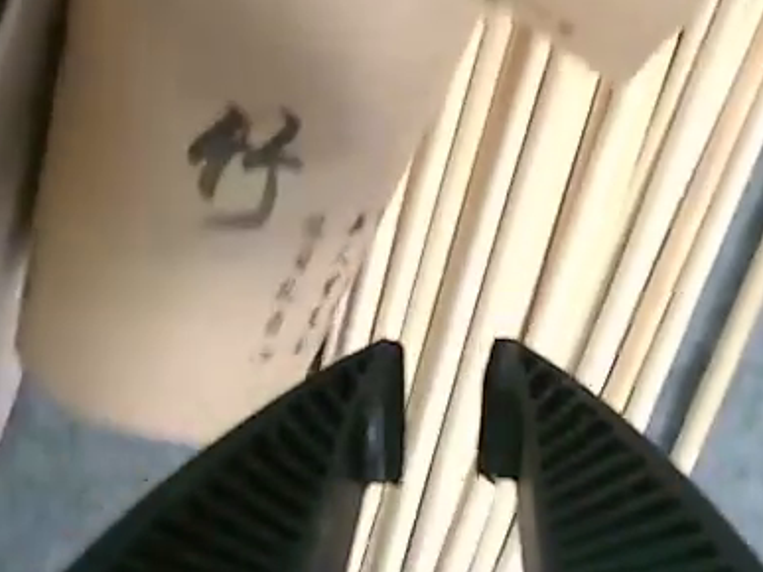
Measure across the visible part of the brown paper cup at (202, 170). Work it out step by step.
Physical span ≈ 5.5 cm
Edge pixels: (54, 112), (367, 236)
Apparent span = √((367 - 54)² + (236 - 112)²) = 337 px
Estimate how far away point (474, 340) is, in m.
0.20
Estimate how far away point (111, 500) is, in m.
0.21
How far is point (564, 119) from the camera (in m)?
0.20
